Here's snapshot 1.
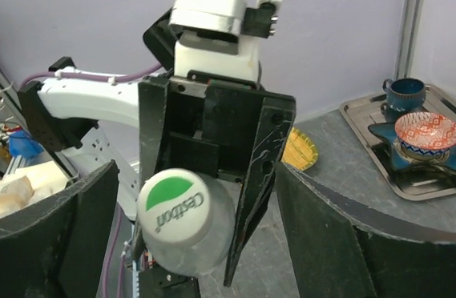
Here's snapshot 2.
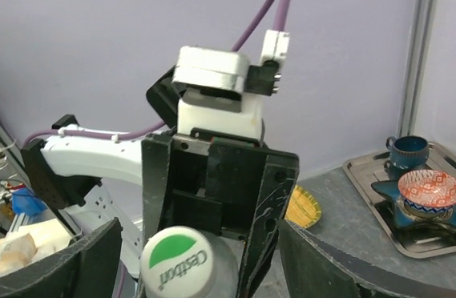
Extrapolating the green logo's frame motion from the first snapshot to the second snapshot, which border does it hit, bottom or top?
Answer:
bottom
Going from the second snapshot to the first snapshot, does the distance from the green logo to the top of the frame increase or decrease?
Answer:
decrease
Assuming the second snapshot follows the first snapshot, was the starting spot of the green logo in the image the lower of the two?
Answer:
no
